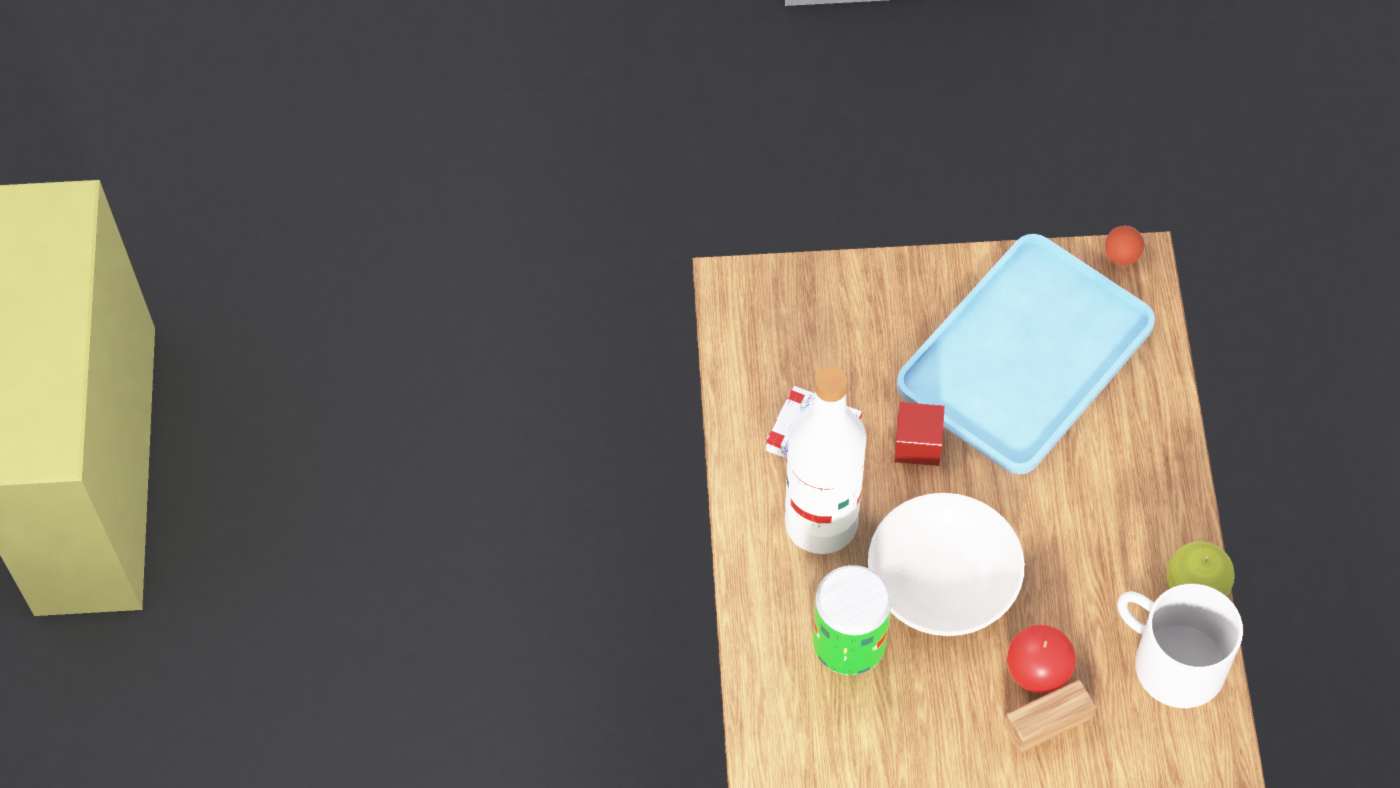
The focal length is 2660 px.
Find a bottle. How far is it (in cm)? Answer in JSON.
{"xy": [825, 468], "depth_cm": 258.2}
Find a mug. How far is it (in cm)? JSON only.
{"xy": [1184, 643], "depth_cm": 269.1}
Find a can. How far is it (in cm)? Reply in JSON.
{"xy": [851, 620], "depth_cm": 259.1}
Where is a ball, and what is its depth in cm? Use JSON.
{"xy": [1124, 245], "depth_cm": 287.7}
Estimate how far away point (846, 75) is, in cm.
417.8
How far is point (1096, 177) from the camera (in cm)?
408.2
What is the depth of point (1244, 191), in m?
4.07
